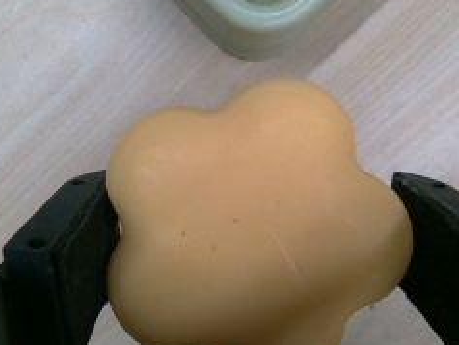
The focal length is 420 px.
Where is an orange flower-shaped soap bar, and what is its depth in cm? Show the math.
Pixel: (267, 241)
Opposite edges: (108, 281), (397, 198)
Apparent size = √((397 - 108)² + (281 - 198)²) = 301 px
True size ≈ 6.2 cm
Distance = focal length × true size / apparent size = 420 × 6.2 / 301 = 8.7 cm
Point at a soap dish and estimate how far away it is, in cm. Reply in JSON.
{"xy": [251, 6], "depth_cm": 12.3}
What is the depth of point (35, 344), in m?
0.074
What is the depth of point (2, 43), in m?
0.156
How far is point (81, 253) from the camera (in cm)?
7.8
